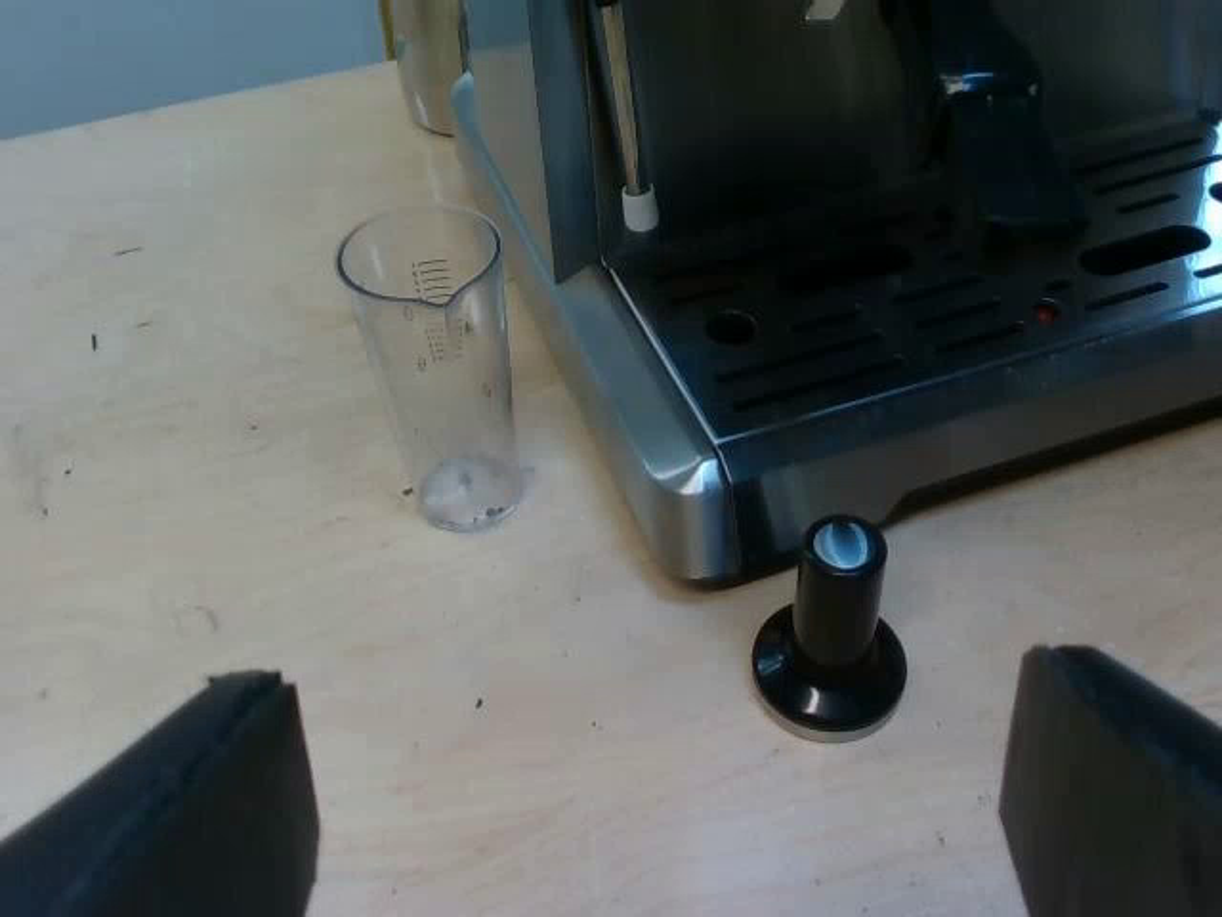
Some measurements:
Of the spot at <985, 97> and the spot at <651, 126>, the spot at <985, 97> is higher.
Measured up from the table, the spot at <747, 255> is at 56mm.
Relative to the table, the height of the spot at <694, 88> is 123mm.
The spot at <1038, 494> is 0mm above the table.
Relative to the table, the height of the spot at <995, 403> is 50mm.
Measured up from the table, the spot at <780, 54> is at 128mm.
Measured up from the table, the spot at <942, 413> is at 52mm.
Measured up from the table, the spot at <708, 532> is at 35mm.
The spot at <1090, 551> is 0mm above the table.
